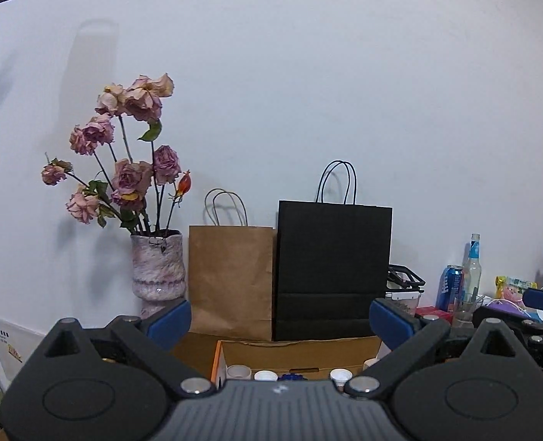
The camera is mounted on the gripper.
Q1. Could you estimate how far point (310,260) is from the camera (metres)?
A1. 0.614 meters

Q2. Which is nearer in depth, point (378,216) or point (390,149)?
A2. point (378,216)

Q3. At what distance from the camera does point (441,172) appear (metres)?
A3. 0.718 meters

